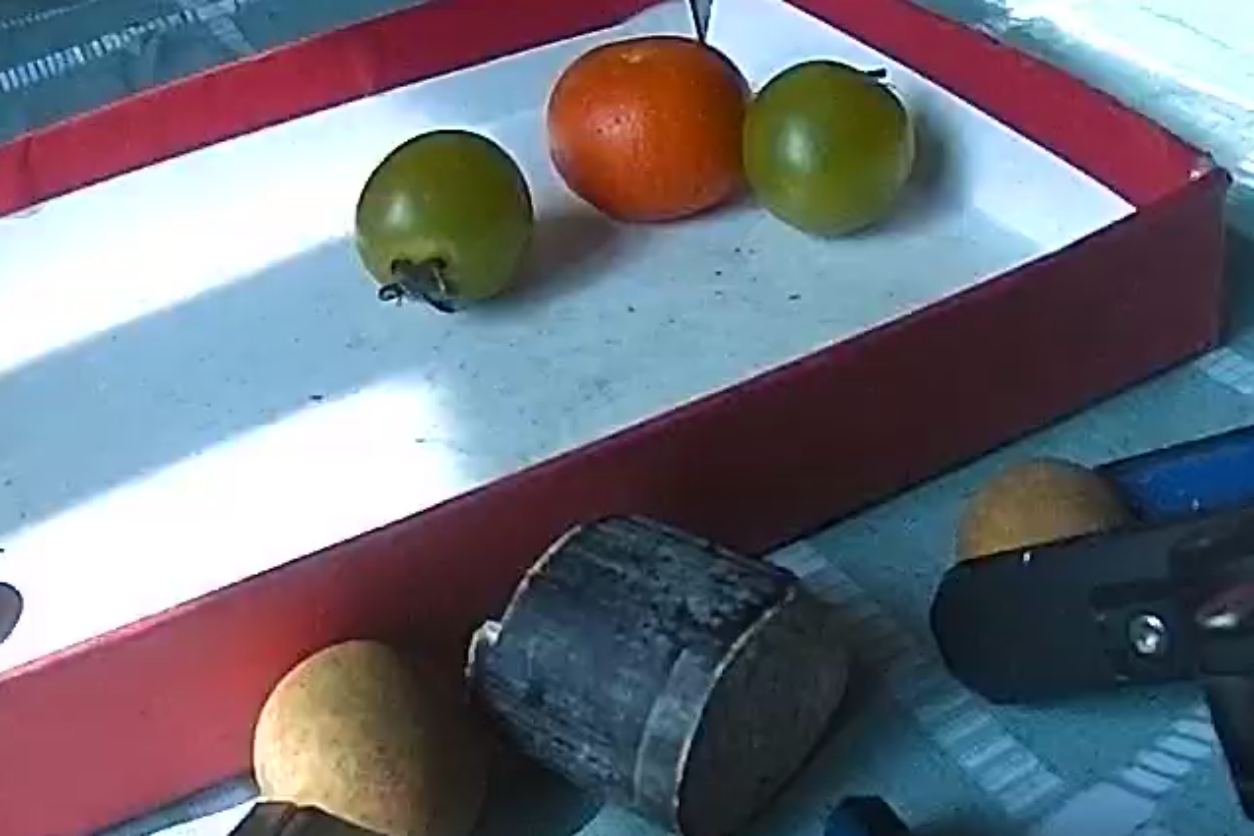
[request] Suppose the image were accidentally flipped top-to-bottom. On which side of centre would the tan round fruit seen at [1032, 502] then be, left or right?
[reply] right
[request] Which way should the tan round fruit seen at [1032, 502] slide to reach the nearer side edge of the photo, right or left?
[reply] right
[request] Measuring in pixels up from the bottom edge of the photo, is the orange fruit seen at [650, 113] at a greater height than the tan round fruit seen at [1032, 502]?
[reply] yes
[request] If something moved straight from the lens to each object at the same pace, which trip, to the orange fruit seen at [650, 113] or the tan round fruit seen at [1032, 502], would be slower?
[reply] the orange fruit
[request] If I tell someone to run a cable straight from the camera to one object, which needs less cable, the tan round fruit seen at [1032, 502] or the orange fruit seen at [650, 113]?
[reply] the tan round fruit
